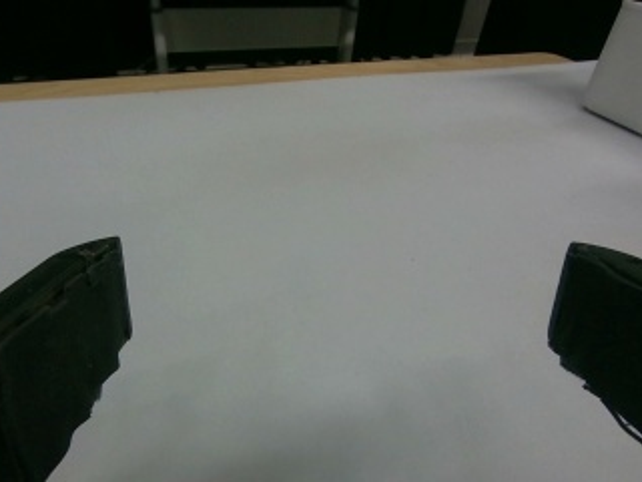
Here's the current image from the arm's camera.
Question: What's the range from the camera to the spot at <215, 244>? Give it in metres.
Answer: 0.226

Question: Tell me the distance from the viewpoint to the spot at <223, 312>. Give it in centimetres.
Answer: 19.2

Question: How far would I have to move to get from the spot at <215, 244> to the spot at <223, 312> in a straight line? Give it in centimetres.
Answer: 4.7

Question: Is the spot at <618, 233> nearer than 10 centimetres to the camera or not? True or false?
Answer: False

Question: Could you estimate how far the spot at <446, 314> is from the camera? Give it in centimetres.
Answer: 20.7

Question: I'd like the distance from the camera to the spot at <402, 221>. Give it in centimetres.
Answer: 26.0

